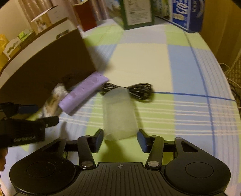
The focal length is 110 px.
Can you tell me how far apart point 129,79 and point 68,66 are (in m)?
0.129

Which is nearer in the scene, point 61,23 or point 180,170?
point 180,170

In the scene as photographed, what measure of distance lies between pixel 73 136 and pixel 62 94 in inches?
3.36

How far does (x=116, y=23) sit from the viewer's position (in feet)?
1.321

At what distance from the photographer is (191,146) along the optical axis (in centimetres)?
7.1

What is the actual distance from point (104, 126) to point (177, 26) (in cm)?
44.8

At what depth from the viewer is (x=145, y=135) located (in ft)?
0.370

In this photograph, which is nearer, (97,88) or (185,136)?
(185,136)

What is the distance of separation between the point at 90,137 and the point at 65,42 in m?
0.168

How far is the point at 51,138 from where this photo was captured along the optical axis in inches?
7.45

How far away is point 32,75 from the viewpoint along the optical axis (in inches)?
6.60

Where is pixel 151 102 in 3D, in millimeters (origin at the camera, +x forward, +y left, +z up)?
(191, -53, 2)

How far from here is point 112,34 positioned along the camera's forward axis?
0.346 meters

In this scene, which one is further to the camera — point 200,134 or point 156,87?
point 156,87

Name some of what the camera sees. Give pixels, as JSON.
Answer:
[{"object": "clear plastic case", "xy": [119, 114]}]

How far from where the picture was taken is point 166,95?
7.58 inches

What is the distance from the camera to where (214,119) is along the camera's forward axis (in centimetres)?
14.9

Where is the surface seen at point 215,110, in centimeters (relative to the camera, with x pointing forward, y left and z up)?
(15.6, -17.8, -1.2)
